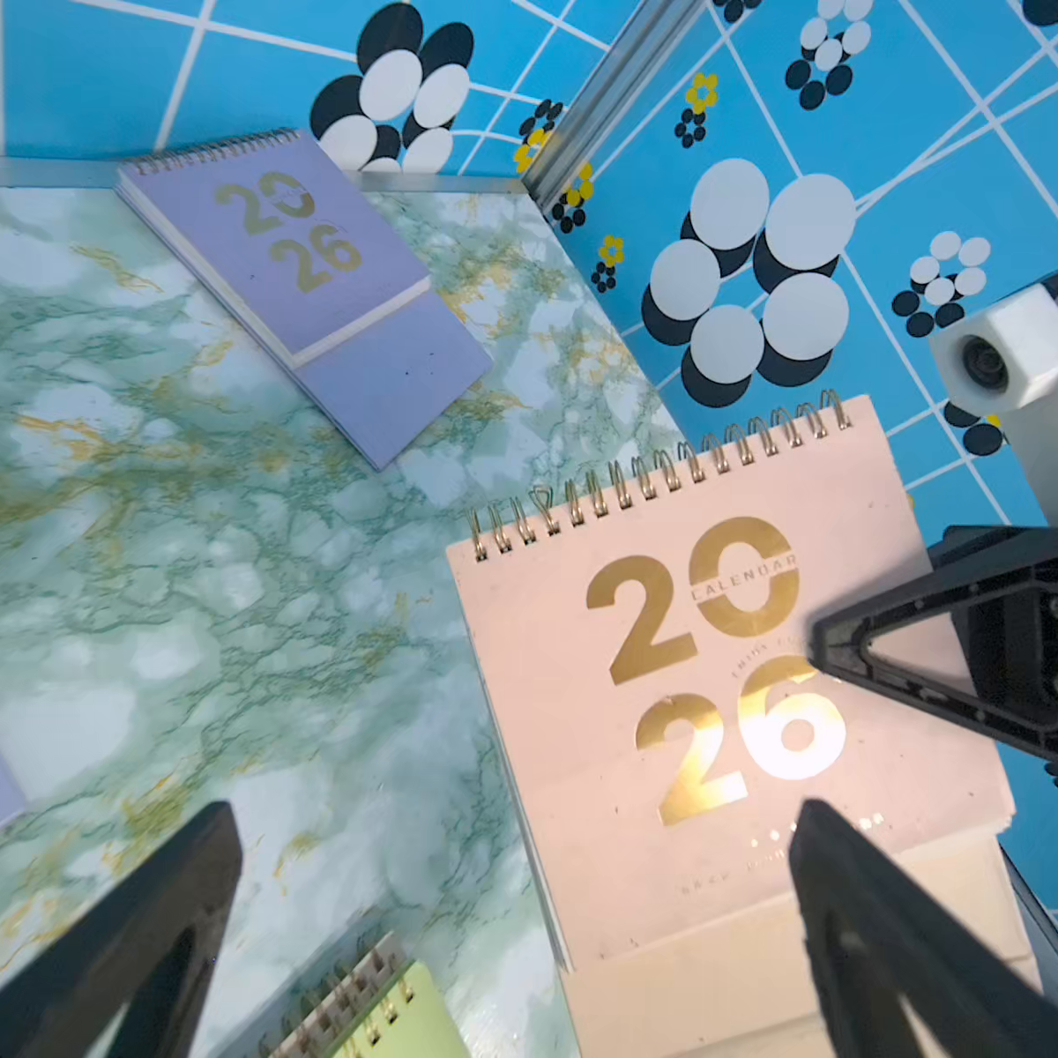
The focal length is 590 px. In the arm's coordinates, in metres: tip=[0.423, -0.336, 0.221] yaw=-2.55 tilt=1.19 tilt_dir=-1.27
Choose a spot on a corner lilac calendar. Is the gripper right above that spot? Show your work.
Corner lilac calendar: at (267, 222)
Going straight down, the gripper lands at: (201, 905)
Gap right in the image: about -0.062 m (as if seen from straight overhead; perspective puts the point's pixel right of the landing spot)
Gap up in the image: about 0.336 m
Image right, in the arm's axes = (cos(yaw), sin(yaw)) = (cos(-2.55), sin(-2.55)) = (-0.830, -0.558)
Image up, in the arm's axes = (-sin(yaw), cos(yaw)) = (0.558, -0.830)
Move = gap right * image right + gap up * image up = -0.062 * (-0.830, -0.558) + 0.336 * (0.558, -0.830) = (0.239, -0.244) m
New position = tip + move = (0.423, -0.336) + (0.239, -0.244) = (0.662, -0.580) m
Length of the move = sqrt(0.239^2 + (-0.244)^2) = 0.342 m
Lined up (within 0.02 m)? 0.342 >= 0.02, so no
